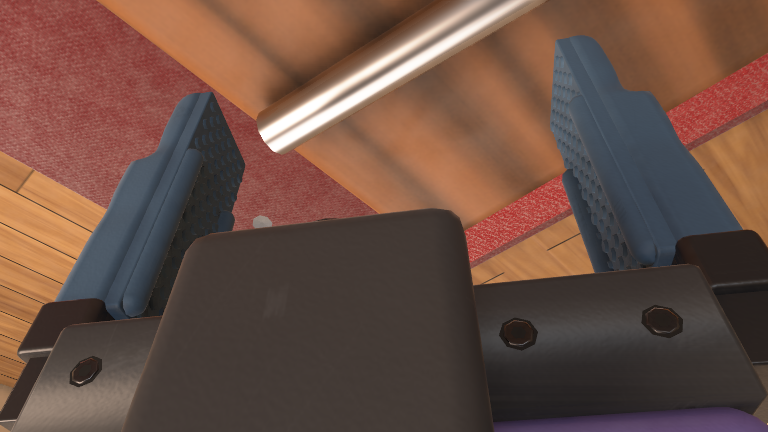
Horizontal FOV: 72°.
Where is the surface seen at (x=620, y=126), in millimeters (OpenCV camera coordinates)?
(49, -18, 109)

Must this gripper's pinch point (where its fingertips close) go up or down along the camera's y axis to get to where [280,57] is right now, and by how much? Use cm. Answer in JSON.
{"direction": "up", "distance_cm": 3.1}

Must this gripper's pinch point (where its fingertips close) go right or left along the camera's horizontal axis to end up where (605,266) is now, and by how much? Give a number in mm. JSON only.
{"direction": "right", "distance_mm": 47}

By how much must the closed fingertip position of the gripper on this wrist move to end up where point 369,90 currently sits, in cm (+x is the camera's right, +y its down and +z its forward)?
(-0.6, -1.5, 4.0)

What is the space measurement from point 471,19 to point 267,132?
0.09 metres

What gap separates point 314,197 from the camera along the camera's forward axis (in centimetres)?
119.8

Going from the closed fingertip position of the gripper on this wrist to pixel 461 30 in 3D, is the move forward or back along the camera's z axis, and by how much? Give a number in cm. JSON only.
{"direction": "forward", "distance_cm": 2.4}

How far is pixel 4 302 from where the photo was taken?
1507 mm

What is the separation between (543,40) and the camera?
202 millimetres

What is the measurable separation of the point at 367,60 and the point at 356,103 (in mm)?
17

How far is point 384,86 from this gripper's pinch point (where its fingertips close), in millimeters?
42

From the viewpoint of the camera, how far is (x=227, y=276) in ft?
0.18

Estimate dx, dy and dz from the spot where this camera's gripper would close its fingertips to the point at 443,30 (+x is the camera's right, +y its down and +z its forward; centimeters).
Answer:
(2.0, -3.1, 2.4)

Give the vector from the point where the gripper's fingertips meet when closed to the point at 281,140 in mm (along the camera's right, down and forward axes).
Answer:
(-41, 1, 56)

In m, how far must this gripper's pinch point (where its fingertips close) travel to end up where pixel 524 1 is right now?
0.06

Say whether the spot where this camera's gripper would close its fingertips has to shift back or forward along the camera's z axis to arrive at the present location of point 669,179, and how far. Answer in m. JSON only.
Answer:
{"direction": "back", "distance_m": 0.059}

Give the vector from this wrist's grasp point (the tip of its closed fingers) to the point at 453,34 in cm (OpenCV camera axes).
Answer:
(2.3, -3.0, 2.5)

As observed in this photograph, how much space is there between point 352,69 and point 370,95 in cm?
1.1

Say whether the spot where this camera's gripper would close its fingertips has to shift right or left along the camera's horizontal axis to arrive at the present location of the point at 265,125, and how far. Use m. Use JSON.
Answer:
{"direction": "left", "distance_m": 0.048}

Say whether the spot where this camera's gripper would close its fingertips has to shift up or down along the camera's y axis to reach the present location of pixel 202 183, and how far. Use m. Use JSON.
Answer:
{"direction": "down", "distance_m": 0.023}
